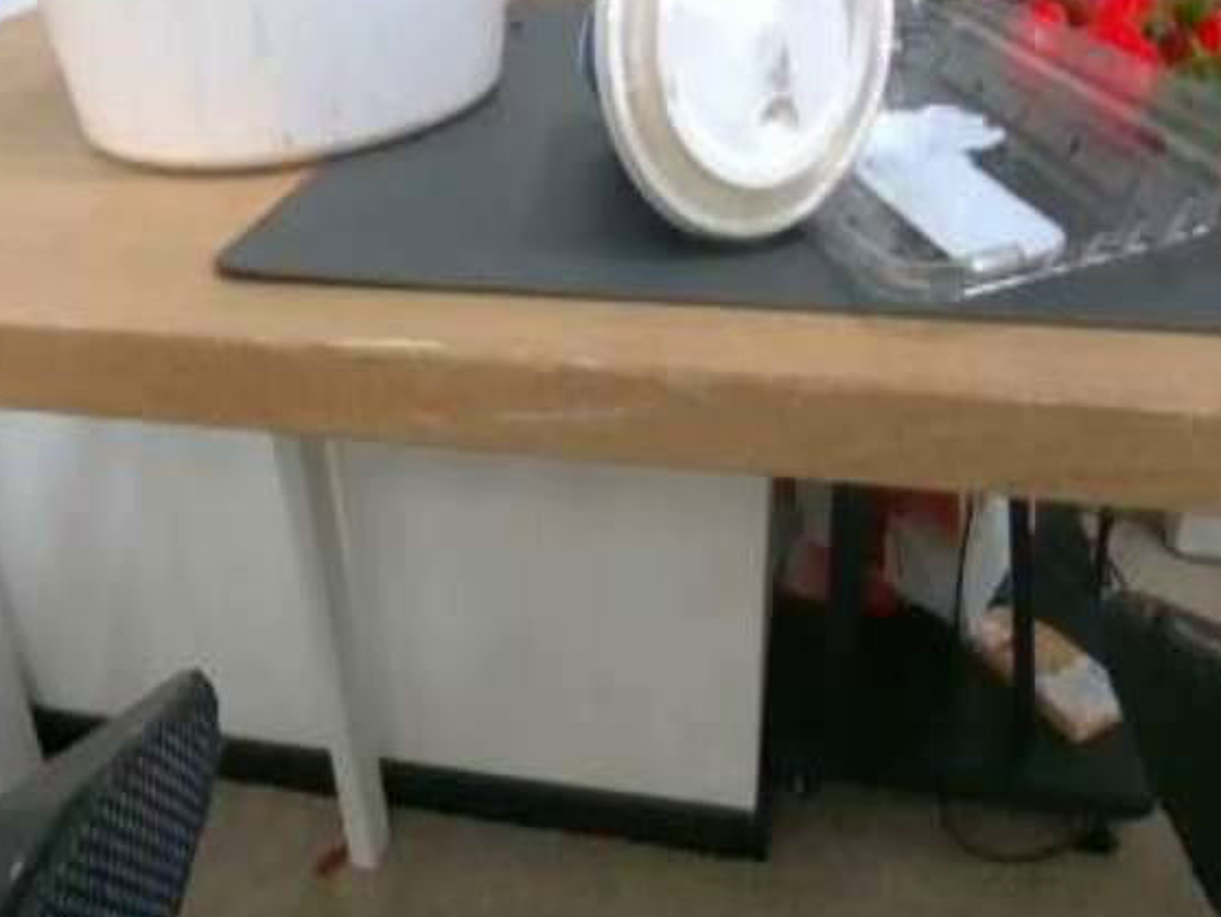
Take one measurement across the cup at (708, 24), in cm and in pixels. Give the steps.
Real size ≈ 8.8 cm
Edge pixels: (594, 24), (893, 24)
Size in the image = 893 − 594 = 299 px
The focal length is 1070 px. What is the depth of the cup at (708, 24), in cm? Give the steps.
Depth = focal length × real size / size in the image = 1070 × 8.8 / 299 = 31.5 cm
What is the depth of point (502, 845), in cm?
120.2
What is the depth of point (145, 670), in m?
1.264
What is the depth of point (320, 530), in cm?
106.0
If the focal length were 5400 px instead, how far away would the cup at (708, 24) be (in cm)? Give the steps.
Depth = focal length × real size / size in the image = 5400 × 8.8 / 299 = 158.9 cm
